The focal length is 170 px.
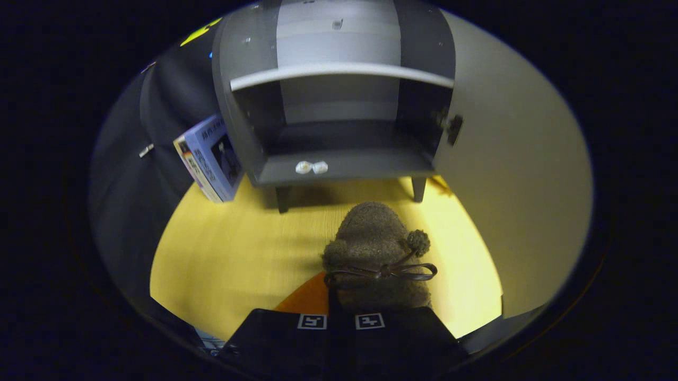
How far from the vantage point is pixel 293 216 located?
37.9 cm

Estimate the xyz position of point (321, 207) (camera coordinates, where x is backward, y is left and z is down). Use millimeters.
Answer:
(-397, 41, 45)

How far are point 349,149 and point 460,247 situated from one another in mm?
345

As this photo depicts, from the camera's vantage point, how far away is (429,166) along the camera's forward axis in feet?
1.021

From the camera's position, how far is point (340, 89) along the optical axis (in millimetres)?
453

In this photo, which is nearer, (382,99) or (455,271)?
(455,271)

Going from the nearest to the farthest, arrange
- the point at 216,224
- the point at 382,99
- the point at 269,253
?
the point at 269,253, the point at 216,224, the point at 382,99

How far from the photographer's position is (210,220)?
0.371 m

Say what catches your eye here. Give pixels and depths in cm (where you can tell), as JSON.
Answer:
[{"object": "dark booth wall", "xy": [137, 175]}, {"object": "brown fuzzy shoe", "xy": [377, 249]}, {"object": "grey shoe cabinet", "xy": [339, 164], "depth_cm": 32.1}, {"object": "yellow floor", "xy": [233, 254], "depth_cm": 29.9}, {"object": "cabinet door", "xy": [509, 175]}, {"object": "blue-and-white box", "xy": [209, 159], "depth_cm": 32.9}]

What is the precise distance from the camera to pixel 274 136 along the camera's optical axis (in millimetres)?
392

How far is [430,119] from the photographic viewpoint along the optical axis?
29.3 centimetres

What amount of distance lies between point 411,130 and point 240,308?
0.606 meters

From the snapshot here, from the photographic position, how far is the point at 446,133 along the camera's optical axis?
0.781 ft

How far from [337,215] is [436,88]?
36.9cm

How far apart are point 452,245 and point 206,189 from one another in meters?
0.631

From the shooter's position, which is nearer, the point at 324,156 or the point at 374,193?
the point at 324,156

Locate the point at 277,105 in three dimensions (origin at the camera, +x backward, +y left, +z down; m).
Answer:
(-0.412, 0.172, -0.273)

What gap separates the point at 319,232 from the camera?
13.54 inches
